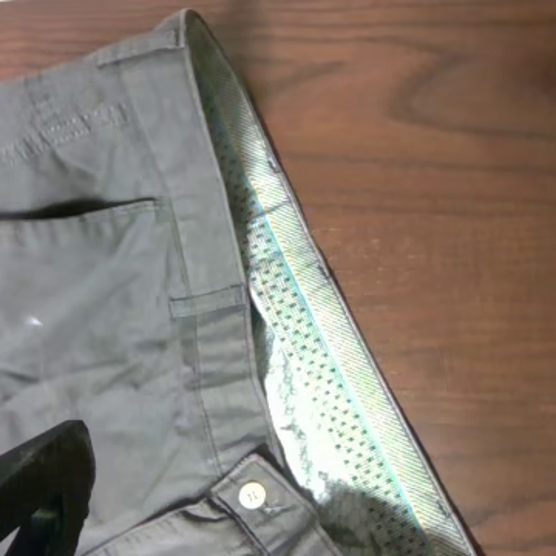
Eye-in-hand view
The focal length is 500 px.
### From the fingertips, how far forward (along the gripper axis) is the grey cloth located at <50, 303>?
212 mm

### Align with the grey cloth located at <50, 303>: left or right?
left

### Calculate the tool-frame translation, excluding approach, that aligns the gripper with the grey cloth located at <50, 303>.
185 mm left, 79 mm down

